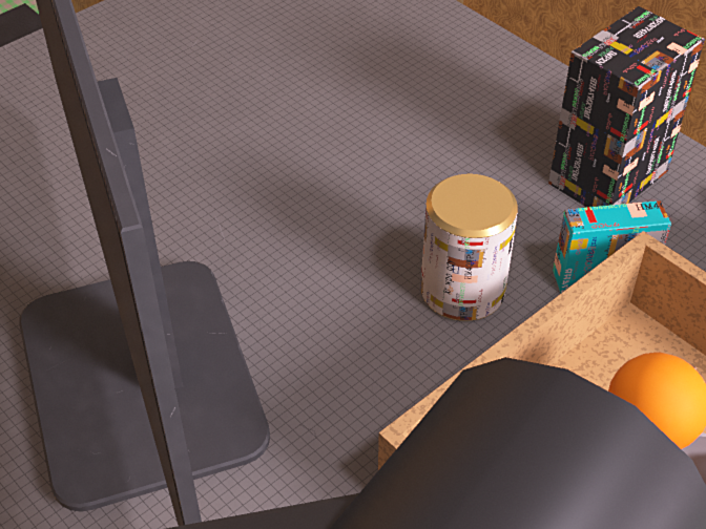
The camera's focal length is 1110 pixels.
Estimate the camera's range to the box at pixel x=603, y=235.
(A) 0.92 m
(B) 0.50 m
-> A
What's the as-the-crow-flies distance from the can at pixel x=468, y=246 to the box at pixel x=603, y=235?
(A) 0.06 m
(B) 0.13 m
-> B
Estimate how far from the lens the point at x=704, y=139 is.
(A) 5.53 m
(B) 1.56 m
(C) 2.93 m
-> B
Work out how far the point at x=323, y=256 is from the camera's viewpoint.
(A) 1.01 m
(B) 1.75 m
-> A
